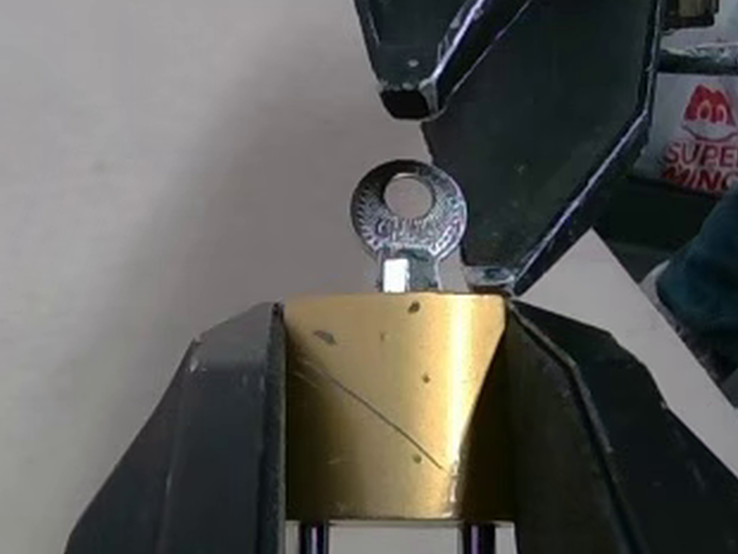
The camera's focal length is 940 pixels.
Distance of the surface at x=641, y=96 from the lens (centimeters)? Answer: 11.5 centimeters
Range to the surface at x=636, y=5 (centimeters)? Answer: 12.3 centimeters
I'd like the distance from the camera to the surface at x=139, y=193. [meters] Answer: 0.286 meters
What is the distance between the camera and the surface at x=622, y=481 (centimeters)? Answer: 6.9 centimeters
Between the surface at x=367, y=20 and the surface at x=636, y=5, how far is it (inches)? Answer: 1.8 inches
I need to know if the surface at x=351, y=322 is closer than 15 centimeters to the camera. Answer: yes
